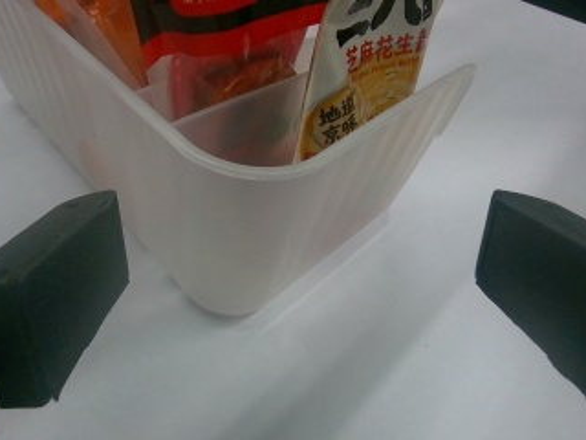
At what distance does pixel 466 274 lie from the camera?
207 millimetres

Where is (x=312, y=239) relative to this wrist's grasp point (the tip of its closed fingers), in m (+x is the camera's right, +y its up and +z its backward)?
(0.007, -0.012, -0.040)

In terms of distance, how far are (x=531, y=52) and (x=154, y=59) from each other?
1.467ft

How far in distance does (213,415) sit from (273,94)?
0.130 metres

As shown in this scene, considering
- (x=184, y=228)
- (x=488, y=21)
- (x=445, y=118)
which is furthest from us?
(x=488, y=21)

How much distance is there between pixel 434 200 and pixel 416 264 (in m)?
0.055

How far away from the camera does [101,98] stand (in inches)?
4.55

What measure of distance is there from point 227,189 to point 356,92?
3.19 inches

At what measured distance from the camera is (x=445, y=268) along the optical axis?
20.7 centimetres

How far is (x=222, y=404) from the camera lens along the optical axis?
0.143 m

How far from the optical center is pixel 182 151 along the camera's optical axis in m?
0.095

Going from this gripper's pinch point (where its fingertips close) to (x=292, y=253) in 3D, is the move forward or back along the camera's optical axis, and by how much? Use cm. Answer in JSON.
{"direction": "forward", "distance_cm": 3.4}

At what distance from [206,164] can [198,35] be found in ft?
0.230

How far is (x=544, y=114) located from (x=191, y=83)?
0.319 m

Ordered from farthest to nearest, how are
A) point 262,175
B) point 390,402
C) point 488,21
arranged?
point 488,21 > point 390,402 > point 262,175

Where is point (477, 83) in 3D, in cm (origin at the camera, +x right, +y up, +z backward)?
(16.5, 12.3, -36.2)

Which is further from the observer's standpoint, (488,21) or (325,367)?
(488,21)

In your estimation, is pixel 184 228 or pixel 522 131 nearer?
pixel 184 228

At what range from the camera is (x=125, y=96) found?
104 millimetres

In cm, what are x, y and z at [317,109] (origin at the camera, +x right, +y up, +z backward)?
(0.9, 4.2, -15.0)

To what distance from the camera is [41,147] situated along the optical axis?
0.705 ft

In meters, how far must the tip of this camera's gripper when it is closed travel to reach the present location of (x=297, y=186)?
0.008

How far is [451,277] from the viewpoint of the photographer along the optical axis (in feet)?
0.668

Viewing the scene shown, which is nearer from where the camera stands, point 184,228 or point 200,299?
point 184,228

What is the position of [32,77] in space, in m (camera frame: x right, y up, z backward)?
(-0.114, 0.062, -0.168)

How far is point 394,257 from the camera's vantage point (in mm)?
206

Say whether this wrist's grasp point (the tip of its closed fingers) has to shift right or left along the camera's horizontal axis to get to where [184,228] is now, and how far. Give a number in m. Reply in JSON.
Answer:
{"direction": "left", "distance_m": 0.035}
